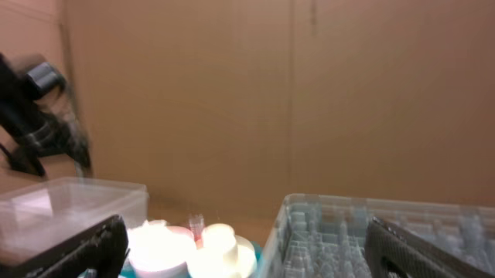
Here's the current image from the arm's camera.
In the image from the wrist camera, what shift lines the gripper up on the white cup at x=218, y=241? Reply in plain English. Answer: Adjust 0.05 m left and 0.26 m down.
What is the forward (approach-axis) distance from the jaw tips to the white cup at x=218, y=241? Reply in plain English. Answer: Looks like 0.24 m.
